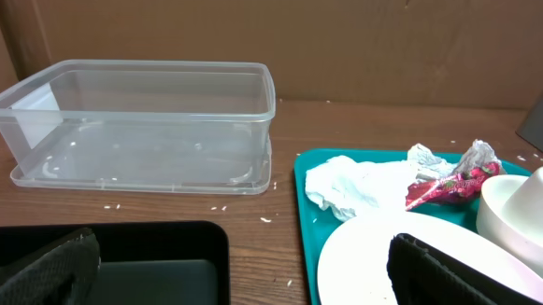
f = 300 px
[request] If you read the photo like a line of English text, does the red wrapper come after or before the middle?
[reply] after
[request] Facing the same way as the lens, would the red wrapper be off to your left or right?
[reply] right
